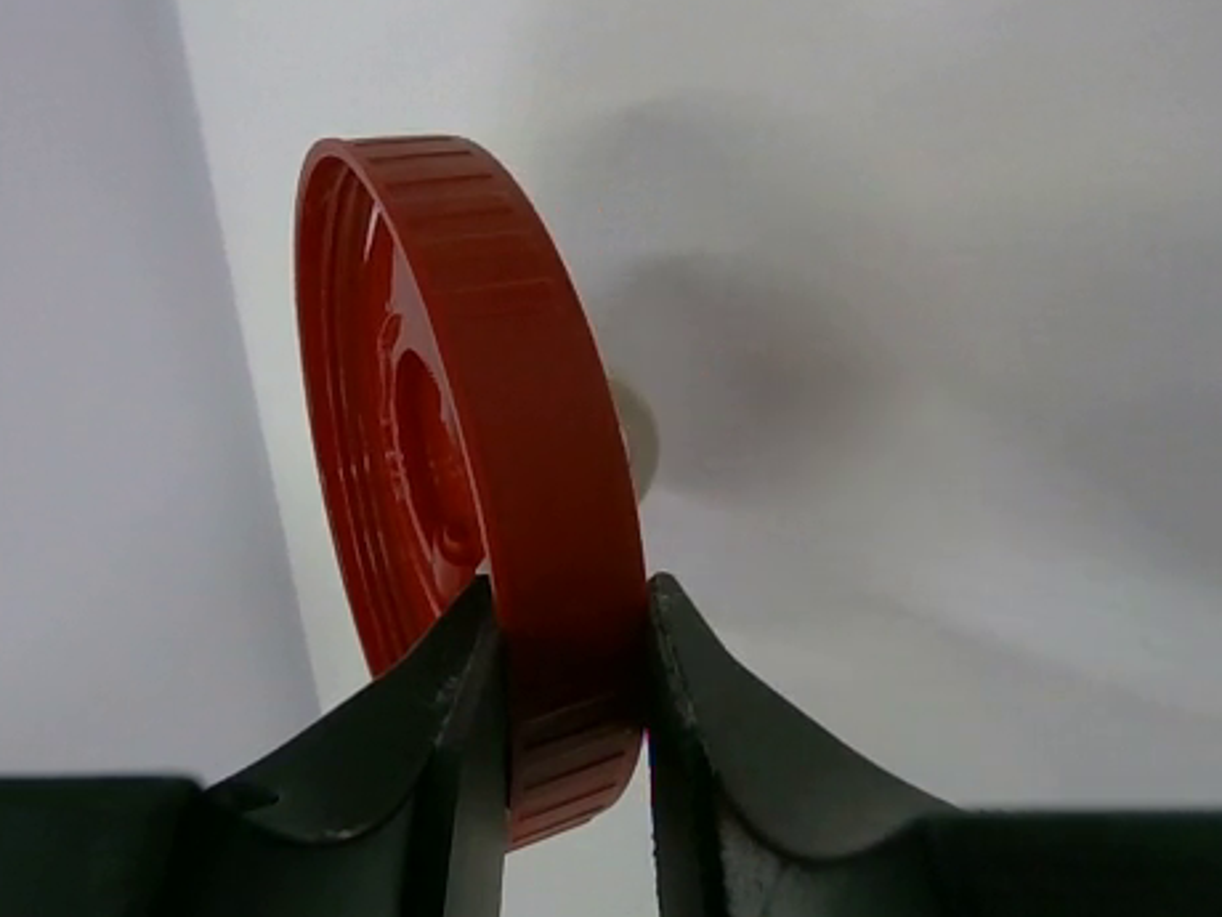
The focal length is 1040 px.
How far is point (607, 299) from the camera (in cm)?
24.6
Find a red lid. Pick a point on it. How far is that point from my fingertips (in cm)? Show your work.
Where the fingertips would meet: at (575, 603), depth ≈ 14.9 cm
Red lid: at (423, 229), depth ≈ 13.0 cm
Forward = object depth - fingertip depth = 13.0 - 14.9 = -1.9 cm
Right of the fingertips ≈ -1.9 cm
Down from the fingertips ≈ -4.9 cm
Total distance = √(forward² + right² + down²) = √((-1.9)² + (-1.9)² + (-4.9)²) = 5.6 cm
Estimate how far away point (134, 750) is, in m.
0.50
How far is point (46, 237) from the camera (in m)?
0.44
